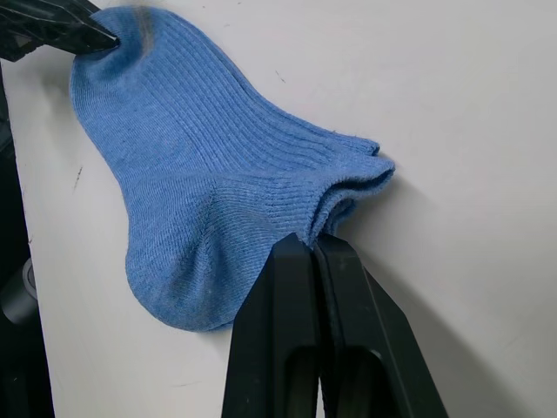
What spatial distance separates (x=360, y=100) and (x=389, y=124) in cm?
1.7

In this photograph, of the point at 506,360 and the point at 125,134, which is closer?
the point at 506,360

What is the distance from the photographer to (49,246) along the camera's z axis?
190mm

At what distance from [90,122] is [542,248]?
8.43 inches

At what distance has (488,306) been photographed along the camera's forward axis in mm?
97

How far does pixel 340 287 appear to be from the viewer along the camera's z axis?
67 mm

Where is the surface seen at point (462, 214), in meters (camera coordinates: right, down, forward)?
(0.059, 0.002, 0.107)

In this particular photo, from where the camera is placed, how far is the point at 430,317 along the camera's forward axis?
0.332ft

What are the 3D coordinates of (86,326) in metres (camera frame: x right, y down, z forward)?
(-0.090, 0.056, 0.158)

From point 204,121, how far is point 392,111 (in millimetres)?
81

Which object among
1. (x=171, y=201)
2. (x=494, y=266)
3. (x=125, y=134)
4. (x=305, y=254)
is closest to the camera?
(x=305, y=254)

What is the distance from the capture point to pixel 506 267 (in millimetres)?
99

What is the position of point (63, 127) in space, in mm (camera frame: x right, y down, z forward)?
(-147, -55, 230)

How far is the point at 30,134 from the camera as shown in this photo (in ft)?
0.805

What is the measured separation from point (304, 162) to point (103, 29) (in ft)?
0.508

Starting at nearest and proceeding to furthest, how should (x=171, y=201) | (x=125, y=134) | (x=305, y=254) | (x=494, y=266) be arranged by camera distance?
(x=305, y=254), (x=494, y=266), (x=171, y=201), (x=125, y=134)

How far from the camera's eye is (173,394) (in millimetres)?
127

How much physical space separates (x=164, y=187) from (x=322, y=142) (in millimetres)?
66

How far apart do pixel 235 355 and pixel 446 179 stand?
8.9cm

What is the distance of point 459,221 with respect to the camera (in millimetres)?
107

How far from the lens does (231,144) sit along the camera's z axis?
142mm

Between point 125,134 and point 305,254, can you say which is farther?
point 125,134

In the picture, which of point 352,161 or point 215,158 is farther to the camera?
point 215,158
